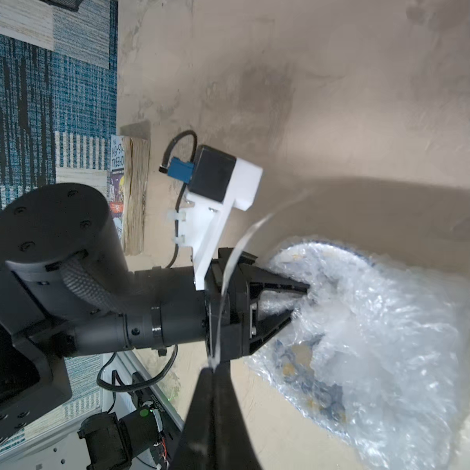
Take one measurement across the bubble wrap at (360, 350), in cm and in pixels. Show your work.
Physical size ≈ 11.3 cm
Opposite edges: (345, 440), (377, 256)
Apparent size = √((377 − 345)² + (440 − 256)²) = 187 px
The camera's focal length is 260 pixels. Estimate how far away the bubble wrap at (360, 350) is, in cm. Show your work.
Distance = focal length × physical size / apparent size = 260 × 11.3 / 187 = 15.7 cm
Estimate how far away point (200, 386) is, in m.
0.08
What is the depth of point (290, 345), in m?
0.21
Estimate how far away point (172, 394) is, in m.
0.46
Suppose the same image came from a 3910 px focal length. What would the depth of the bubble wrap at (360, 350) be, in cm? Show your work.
Distance = focal length × physical size / apparent size = 3910 × 11.3 / 187 = 236.3 cm
